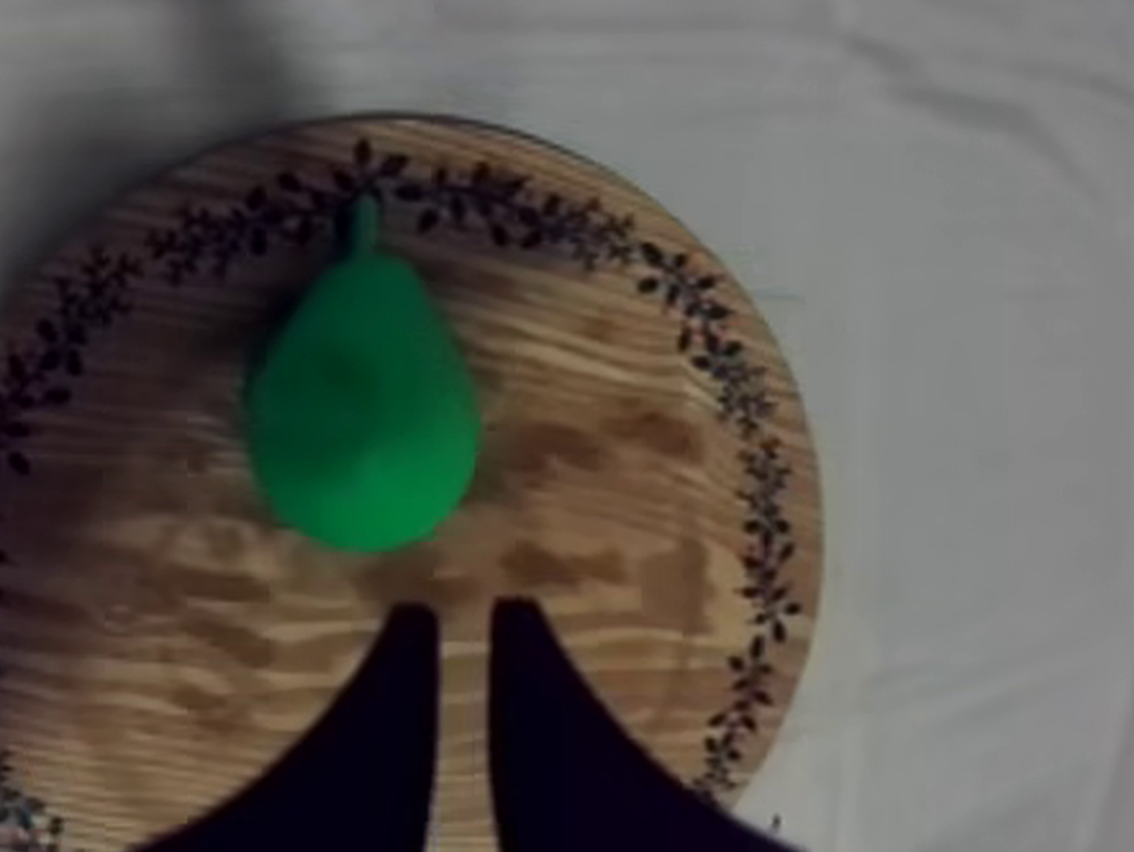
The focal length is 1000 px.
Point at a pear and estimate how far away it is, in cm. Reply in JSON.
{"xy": [360, 409], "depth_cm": 23.6}
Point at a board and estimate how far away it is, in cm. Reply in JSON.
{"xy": [627, 499], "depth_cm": 32.5}
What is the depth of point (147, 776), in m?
0.288
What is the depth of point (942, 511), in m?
0.372
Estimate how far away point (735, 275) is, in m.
0.316
